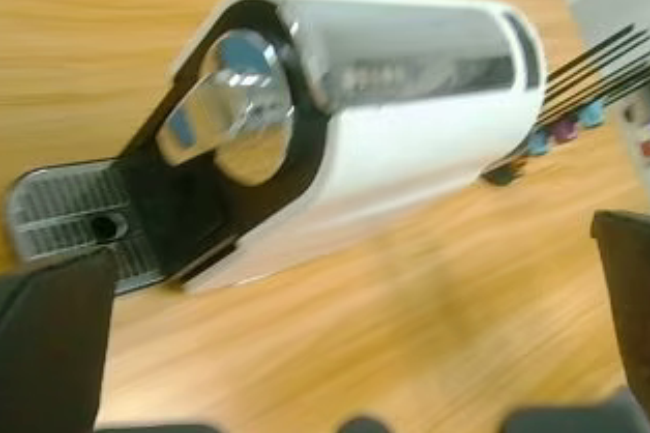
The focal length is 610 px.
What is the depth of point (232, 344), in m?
0.44
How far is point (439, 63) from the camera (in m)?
0.30
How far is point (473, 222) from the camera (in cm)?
67.0
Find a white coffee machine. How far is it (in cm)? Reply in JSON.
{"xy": [326, 108], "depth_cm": 25.8}
